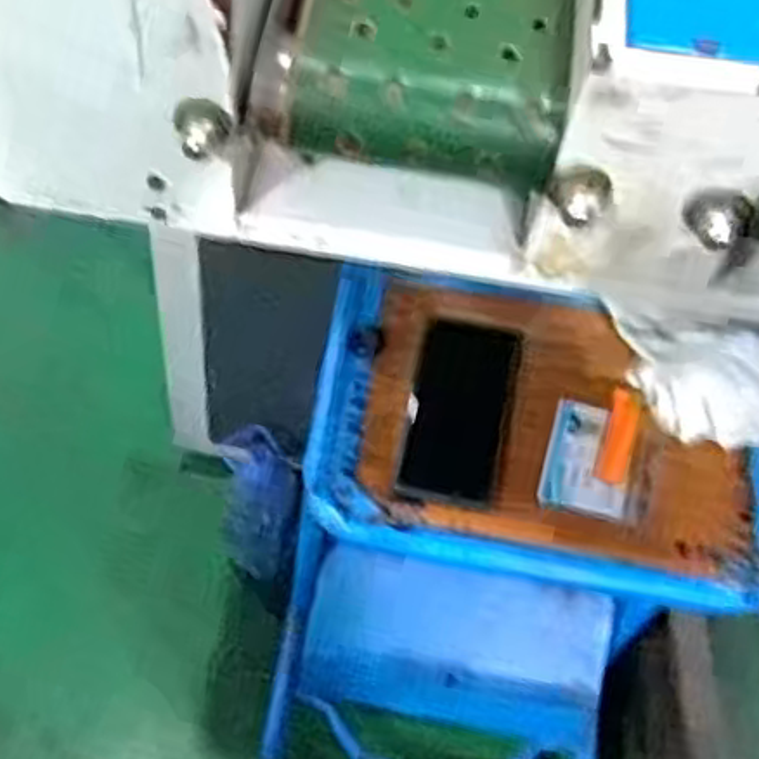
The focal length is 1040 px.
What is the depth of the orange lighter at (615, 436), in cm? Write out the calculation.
Opposite edges: (631, 390), (608, 485)
True size ≈ 7.5 cm
Size in pixels = sqrt((631 - 608)^2 + (485 - 390)^2) = 98 px
Distance from the camera = focal length * true size / size in pixels = 1040 * 7.5 / 98 = 79.6 cm
